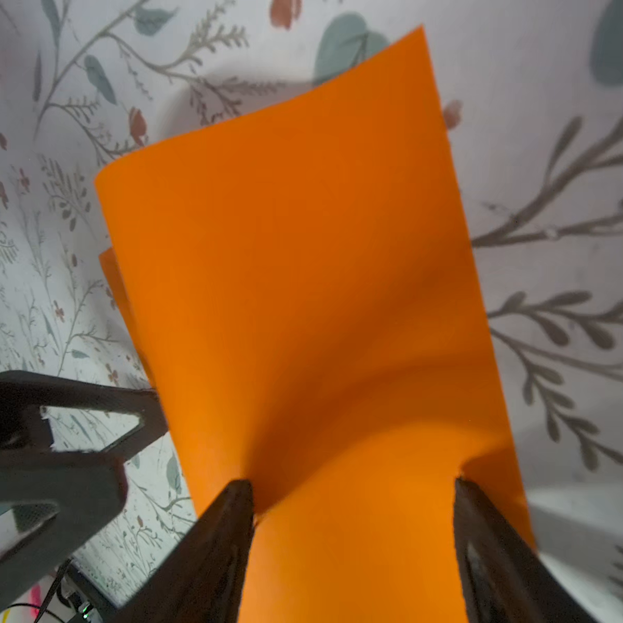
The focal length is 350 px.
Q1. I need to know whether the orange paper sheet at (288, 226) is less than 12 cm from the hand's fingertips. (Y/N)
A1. Y

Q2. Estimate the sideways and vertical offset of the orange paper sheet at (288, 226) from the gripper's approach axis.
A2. left 1.6 cm, then up 6.3 cm

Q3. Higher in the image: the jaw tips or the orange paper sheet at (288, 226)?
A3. the orange paper sheet at (288, 226)

